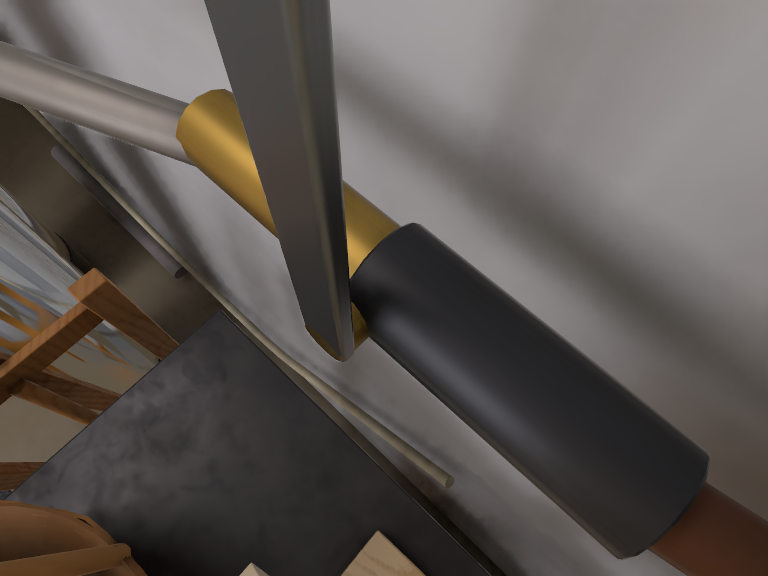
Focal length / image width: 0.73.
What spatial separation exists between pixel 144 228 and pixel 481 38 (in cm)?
122.5

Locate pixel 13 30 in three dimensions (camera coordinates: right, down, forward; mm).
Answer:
(-542, -376, 827)

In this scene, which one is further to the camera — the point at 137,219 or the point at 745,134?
the point at 137,219

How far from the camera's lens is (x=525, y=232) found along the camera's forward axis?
23.7cm

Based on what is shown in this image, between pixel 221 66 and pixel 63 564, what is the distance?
317 millimetres

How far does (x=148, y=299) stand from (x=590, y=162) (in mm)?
1367

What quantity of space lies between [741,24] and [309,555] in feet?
1.72

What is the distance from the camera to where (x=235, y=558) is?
0.52m

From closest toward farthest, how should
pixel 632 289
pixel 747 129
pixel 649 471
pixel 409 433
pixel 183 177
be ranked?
pixel 747 129 < pixel 649 471 < pixel 632 289 < pixel 183 177 < pixel 409 433

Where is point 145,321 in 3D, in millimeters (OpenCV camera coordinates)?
(-267, 37, 633)

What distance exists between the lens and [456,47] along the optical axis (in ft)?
0.62

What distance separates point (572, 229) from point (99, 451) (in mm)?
521

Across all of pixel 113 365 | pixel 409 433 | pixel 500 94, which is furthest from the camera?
pixel 113 365

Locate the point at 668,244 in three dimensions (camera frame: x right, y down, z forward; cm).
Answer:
(9.2, -1.4, 18.3)

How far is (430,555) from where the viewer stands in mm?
527

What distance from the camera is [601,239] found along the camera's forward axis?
0.20 meters

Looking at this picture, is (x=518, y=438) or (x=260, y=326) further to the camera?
(x=260, y=326)

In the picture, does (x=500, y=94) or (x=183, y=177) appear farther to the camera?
(x=183, y=177)

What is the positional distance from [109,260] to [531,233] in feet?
4.62

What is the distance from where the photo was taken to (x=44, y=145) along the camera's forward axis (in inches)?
61.01

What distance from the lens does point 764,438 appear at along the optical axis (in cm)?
21.8

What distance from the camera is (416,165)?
0.26 metres

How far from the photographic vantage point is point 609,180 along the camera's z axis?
7.15 inches
